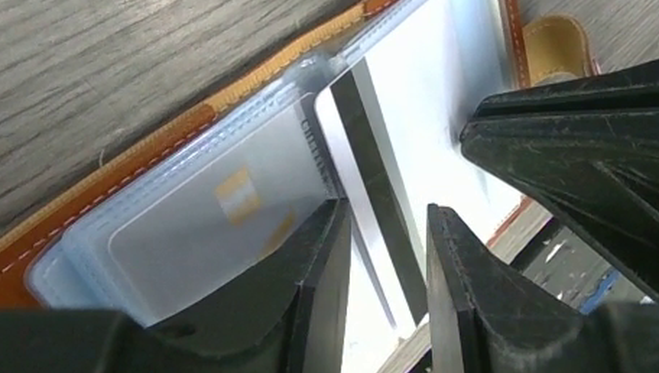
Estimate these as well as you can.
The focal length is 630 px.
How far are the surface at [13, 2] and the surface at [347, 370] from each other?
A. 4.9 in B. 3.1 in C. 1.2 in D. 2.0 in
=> A.
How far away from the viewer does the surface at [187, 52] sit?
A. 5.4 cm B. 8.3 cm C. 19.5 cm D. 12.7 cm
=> D.
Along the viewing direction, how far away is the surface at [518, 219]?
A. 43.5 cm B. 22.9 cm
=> B.
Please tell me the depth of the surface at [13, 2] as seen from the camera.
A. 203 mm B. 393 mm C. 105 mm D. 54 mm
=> C.
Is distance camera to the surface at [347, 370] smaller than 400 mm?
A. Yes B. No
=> A.
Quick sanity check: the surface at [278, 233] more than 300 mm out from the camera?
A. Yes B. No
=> B.
